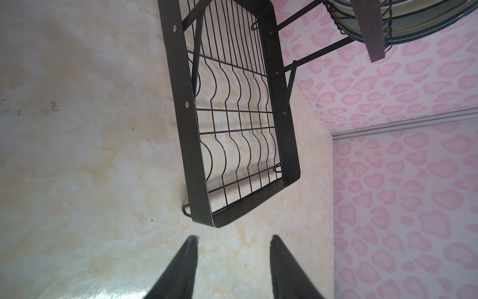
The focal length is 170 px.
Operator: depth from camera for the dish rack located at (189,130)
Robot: 218mm
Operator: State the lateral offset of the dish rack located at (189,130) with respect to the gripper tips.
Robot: left by 57mm
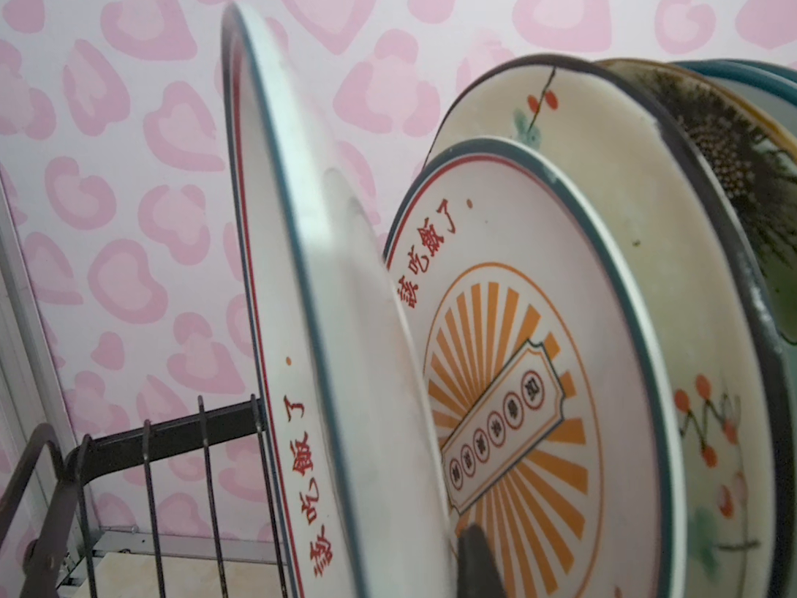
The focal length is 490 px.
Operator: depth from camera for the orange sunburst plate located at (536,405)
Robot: 143mm
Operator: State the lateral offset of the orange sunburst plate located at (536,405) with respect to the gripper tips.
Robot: right by 29mm
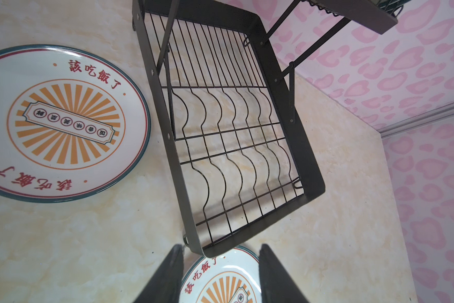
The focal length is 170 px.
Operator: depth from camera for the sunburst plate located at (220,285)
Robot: 272mm
